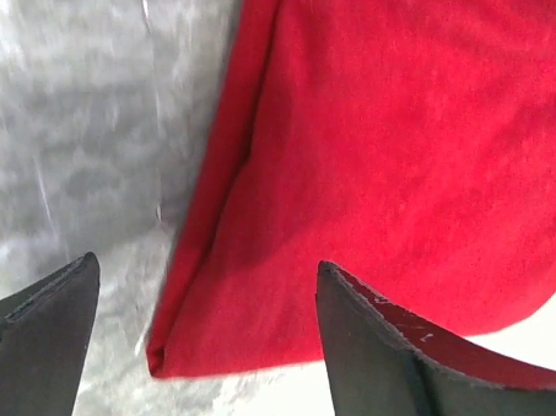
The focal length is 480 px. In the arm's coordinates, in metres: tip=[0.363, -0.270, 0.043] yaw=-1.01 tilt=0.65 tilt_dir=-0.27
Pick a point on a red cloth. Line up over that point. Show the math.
Red cloth: pixel (416, 135)
Where the gripper would land: (169, 230)
Error right in the image: about 0.099 m
Error up in the image: about 0.026 m
Image right, in the arm's axes = (cos(yaw), sin(yaw)) = (cos(-1.01), sin(-1.01)) = (0.532, -0.847)
Image up, in the arm's axes = (-sin(yaw), cos(yaw)) = (0.847, 0.532)
Move = error right * image right + error up * image up = 0.099 * (0.532, -0.847) + 0.026 * (0.847, 0.532) = (0.075, -0.070) m
Target = tip + move = (0.363, -0.270) + (0.075, -0.070) = (0.438, -0.340) m
Length of the move = sqrt(0.075^2 + (-0.070)^2) = 0.103 m
Already lined up (within 0.02 m)? 0.103 >= 0.02, so no
